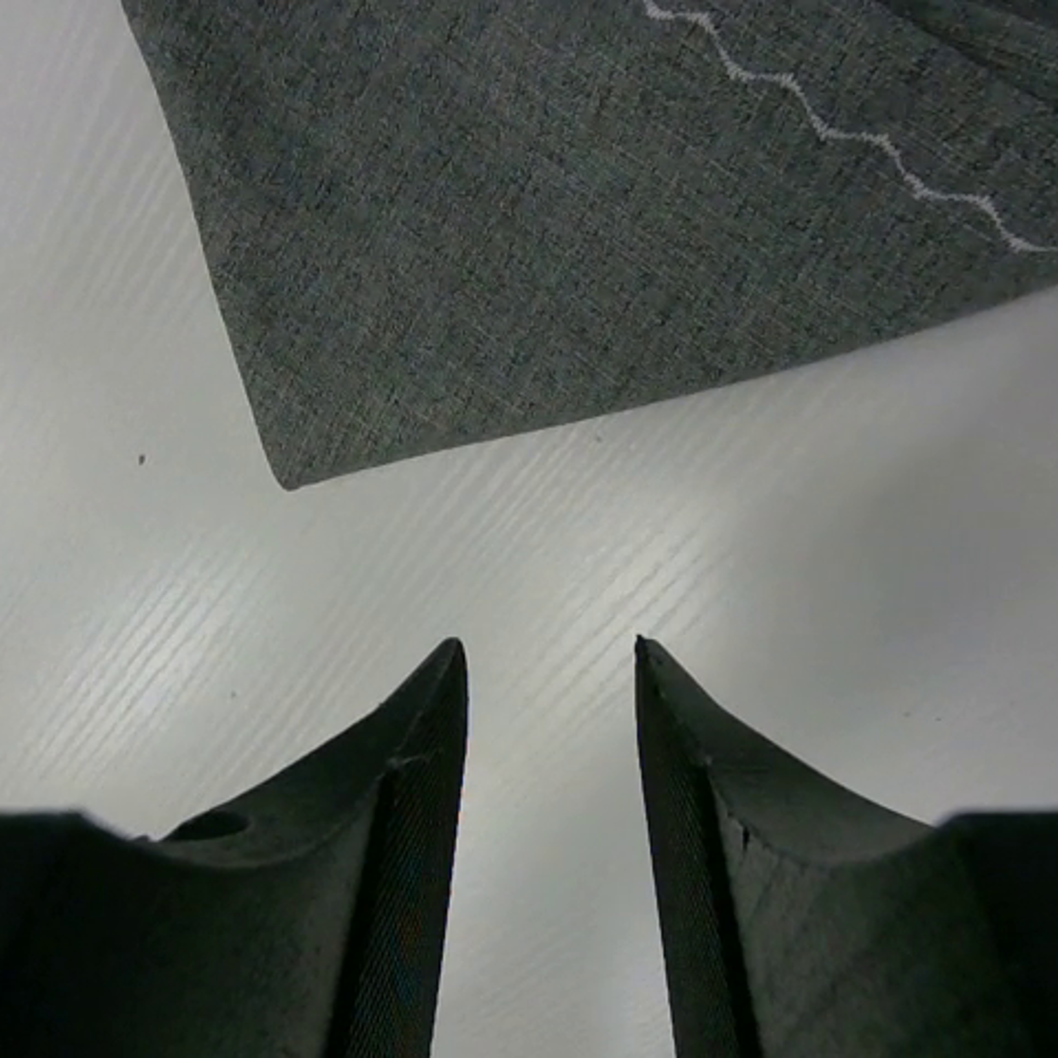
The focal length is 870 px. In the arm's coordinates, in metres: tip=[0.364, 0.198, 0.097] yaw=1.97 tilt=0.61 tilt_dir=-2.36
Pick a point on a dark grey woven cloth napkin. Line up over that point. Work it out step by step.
Dark grey woven cloth napkin: pixel (490, 219)
Where the gripper would land: (632, 509)
Gap right in the picture ~ -0.035 m
Gap up in the picture ~ 0.073 m
Picture right, in the arm's axes = (cos(yaw), sin(yaw)) = (cos(1.97), sin(1.97)) = (-0.389, 0.921)
Picture up, in the arm's axes = (-sin(yaw), cos(yaw)) = (-0.921, -0.389)
Move = gap right * picture right + gap up * picture up = -0.035 * (-0.389, 0.921) + 0.073 * (-0.921, -0.389) = (-0.054, -0.061) m
New position = tip + move = (0.364, 0.198) + (-0.054, -0.061) = (0.310, 0.137) m
Distance to move = sqrt((-0.054)**2 + (-0.061)**2) = 0.081 m
Lined up already (within 0.02 m)? 0.081 >= 0.02, so no
